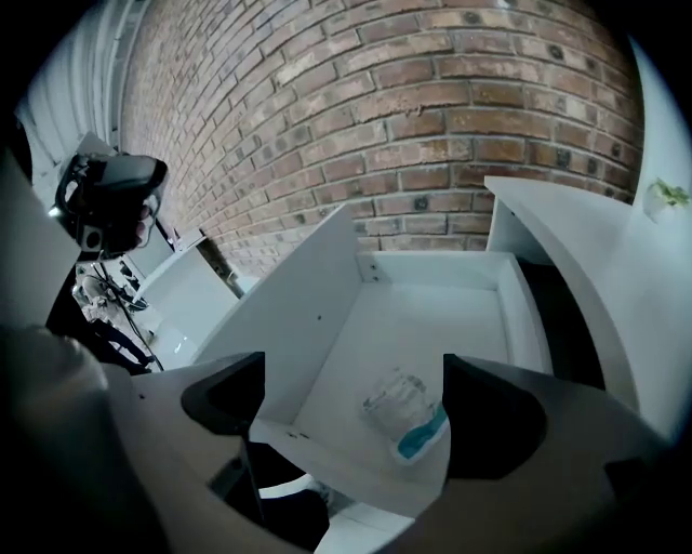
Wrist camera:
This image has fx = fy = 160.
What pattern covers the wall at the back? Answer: A brick pattern
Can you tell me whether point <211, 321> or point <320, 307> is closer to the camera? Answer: point <320, 307>
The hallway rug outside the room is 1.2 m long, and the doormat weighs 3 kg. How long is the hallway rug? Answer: 1.2 m
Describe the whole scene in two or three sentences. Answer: A wide-angle view looks down into an open white drawer holding a small clear and blue plastic-looking packet, with dark gripper fingers in the foreground. A wall with a brick pattern rises behind the white furniture. On the left, a black device is held up, and part of a person can be seen further back.
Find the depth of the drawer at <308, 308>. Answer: about 22.7 cm
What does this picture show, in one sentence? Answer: It shows a gripper with dark fingers over an open white drawer that has a small packet inside, in front of a brick-patterned wall.
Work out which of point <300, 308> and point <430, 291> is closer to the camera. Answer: point <300, 308>
